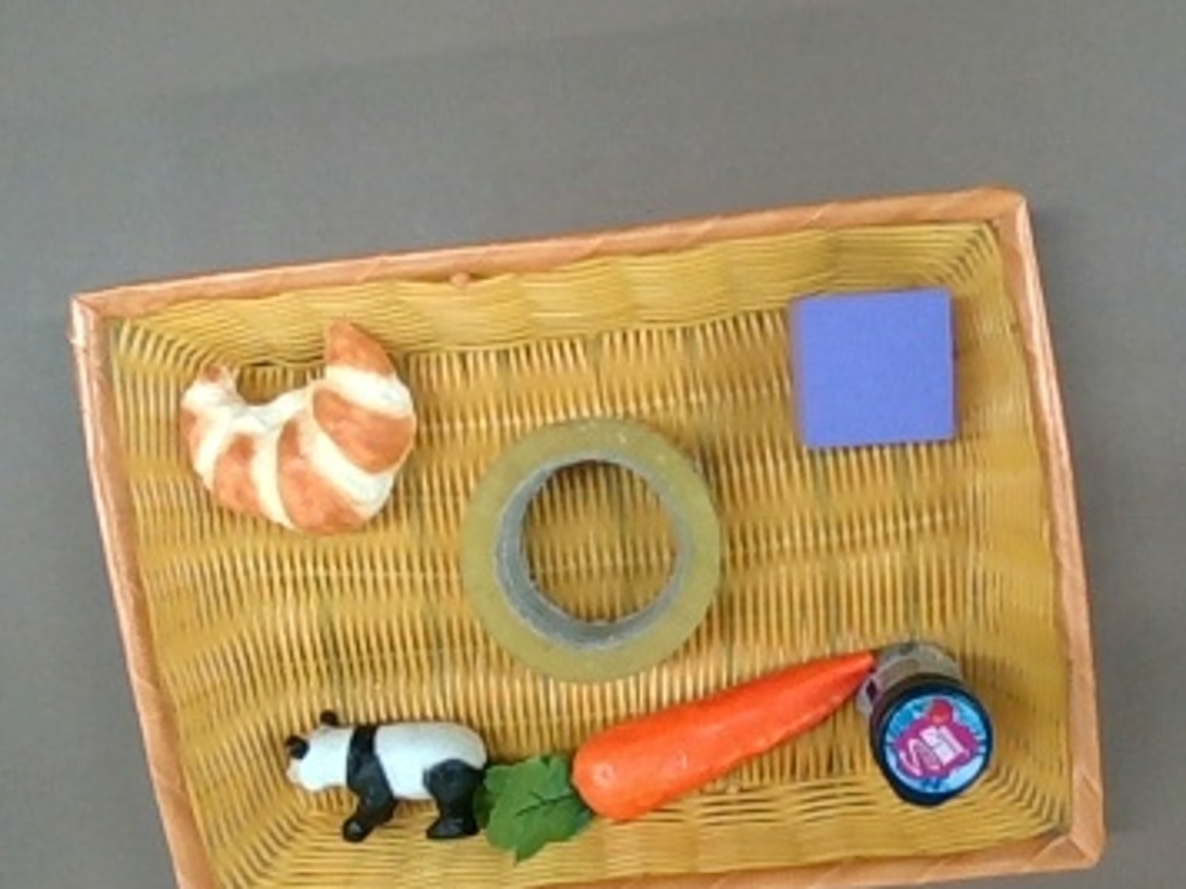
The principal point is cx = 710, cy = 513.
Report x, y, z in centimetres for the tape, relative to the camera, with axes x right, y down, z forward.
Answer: (-5.7, 5.9, 55.6)
